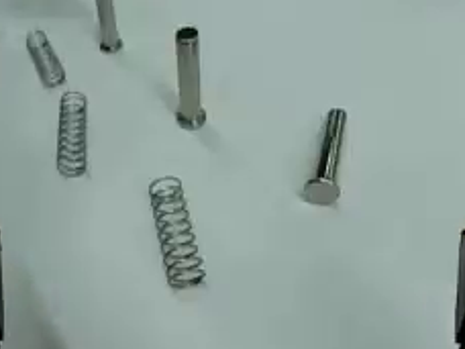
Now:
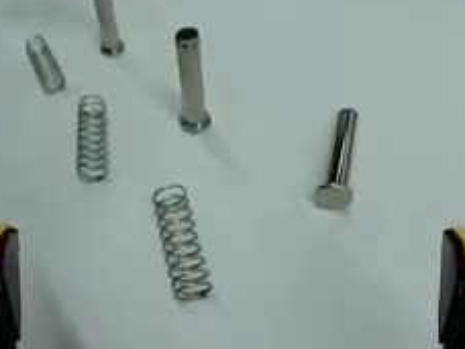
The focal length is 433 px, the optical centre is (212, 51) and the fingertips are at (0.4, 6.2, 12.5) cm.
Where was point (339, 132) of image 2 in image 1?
[328, 131]
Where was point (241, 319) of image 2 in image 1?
[234, 310]
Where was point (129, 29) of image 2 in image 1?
[127, 27]
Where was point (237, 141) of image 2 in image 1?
[233, 137]
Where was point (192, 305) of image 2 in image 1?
[186, 292]
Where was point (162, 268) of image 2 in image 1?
[156, 256]
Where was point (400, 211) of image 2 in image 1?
[387, 210]
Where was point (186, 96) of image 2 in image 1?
[184, 93]
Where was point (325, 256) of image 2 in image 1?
[314, 250]
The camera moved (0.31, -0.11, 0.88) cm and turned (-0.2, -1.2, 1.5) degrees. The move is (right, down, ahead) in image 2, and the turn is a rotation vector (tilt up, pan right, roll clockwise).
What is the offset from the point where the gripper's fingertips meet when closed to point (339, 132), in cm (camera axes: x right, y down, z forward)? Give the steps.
Same point in image 1: (328, 131)
Lens distortion: small
Without the rotation = (328, 131) rotated by (0.2, 1.2, -1.5) degrees = (340, 127)
Disparity in y = 127 - 132 = -5 px, too small to triangulate
Depth ~ 21.5 cm
Right of the camera ~ 6.6 cm
Down from the camera ~ 4.2 cm
From the fingertips = (right, down, depth) - fingertips = (6.6, 4.2, 21.5) - (0.4, 6.2, 12.5) = (6.2, -2.0, 9.0) cm
If I closed now, would that point be between the fingertips? no
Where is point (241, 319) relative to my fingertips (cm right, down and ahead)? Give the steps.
Same point in image 1: (234, 310)
Lens distortion: too large to triangulate
Depth ~ 14.3 cm
Right of the camera ~ 1.1 cm
Down from the camera ~ 10.3 cm
From the fingertips = (right, down, depth) - fingertips = (1.1, 10.3, 14.3) - (0.4, 6.2, 12.5) = (0.7, 4.1, 1.8) cm
If I closed now, would that point be between the fingertips? no
